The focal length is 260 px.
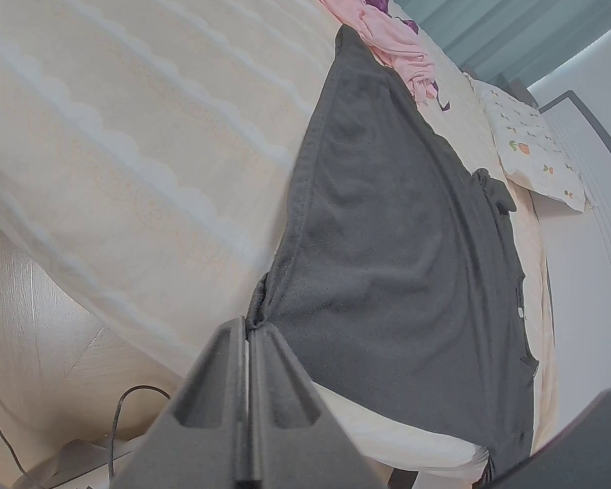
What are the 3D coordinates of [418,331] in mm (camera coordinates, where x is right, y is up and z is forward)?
(99, -77, 229)

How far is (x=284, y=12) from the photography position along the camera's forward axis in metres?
0.263

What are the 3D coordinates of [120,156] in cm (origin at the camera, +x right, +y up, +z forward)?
(-10.2, 4.6, 11.7)

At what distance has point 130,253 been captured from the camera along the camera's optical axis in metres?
0.118

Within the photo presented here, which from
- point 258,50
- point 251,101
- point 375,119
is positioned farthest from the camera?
point 375,119

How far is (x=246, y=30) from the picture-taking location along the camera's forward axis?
20.8 cm

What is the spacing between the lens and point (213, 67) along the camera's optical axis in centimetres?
17.2

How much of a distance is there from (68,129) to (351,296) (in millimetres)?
208

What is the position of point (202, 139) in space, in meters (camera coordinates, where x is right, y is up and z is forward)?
(-0.066, 0.067, 0.151)

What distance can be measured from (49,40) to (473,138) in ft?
2.720

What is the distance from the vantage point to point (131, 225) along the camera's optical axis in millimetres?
118

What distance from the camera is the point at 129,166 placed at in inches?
4.70

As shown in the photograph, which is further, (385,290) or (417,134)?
(417,134)

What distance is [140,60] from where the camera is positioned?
13.2cm

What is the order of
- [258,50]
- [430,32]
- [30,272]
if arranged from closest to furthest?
1. [258,50]
2. [30,272]
3. [430,32]

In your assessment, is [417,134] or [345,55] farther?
[417,134]

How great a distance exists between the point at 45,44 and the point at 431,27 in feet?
5.838

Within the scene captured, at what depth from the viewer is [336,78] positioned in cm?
25.8

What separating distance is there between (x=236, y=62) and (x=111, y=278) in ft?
0.659

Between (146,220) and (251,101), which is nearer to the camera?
(146,220)

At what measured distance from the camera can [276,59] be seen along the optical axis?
22.2 cm

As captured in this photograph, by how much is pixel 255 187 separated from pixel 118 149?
90 mm

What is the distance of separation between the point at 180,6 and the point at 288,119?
0.160 meters
